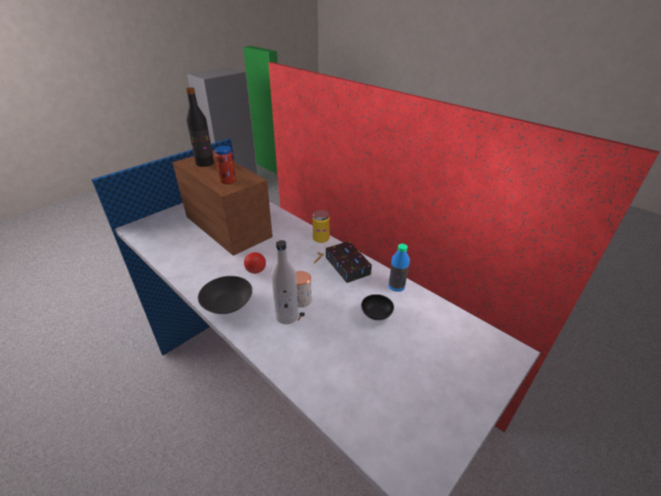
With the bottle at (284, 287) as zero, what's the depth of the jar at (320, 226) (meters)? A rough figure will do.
approx. 0.4 m
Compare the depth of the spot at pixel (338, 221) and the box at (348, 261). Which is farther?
the spot at pixel (338, 221)
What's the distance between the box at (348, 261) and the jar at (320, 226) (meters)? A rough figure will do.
approx. 0.2 m
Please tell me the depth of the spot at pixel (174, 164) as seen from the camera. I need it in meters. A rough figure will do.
approx. 1.6 m
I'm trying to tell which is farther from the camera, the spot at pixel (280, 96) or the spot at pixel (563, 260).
the spot at pixel (280, 96)
